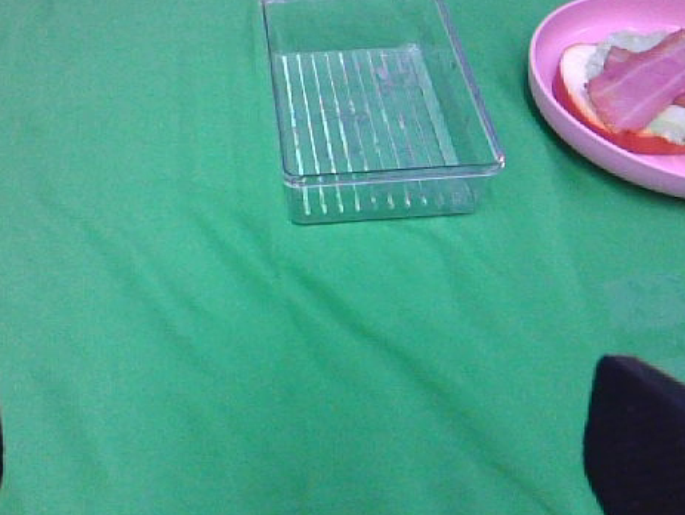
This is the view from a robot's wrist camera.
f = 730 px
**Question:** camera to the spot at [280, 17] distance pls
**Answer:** 21.2 in

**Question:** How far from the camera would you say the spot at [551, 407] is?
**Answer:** 15.7 in

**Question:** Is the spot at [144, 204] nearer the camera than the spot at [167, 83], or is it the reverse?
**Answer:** the spot at [144, 204]

